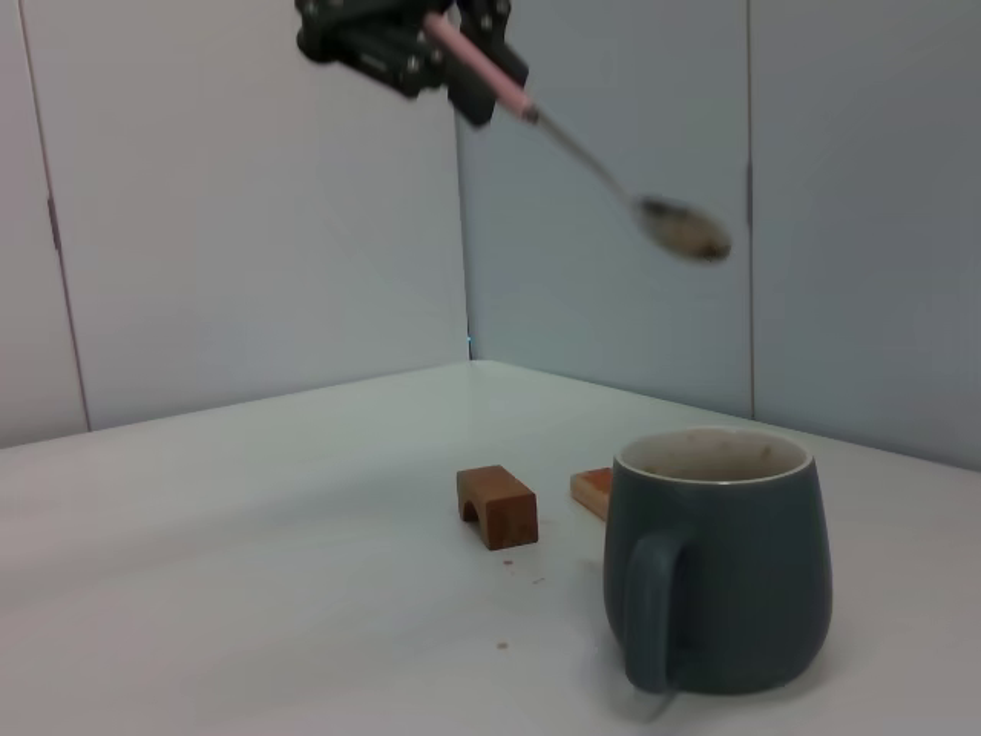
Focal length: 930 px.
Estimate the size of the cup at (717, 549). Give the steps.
True span ≈ 11.3 cm
Opposite edges: (717, 428), (717, 693)
Apparent span = 693 − 428 = 265 px
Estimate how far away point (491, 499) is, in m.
0.512
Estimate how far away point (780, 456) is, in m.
0.389
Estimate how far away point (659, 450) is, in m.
0.412
